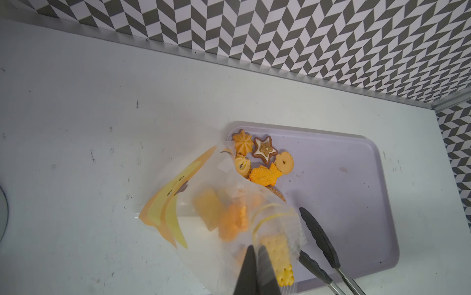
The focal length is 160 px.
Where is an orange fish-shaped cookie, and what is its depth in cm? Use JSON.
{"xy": [264, 176], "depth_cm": 29.5}
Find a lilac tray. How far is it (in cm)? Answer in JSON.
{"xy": [334, 183], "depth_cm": 36.5}
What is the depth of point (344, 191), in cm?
36.8
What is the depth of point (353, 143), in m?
0.417
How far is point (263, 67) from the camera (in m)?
0.379
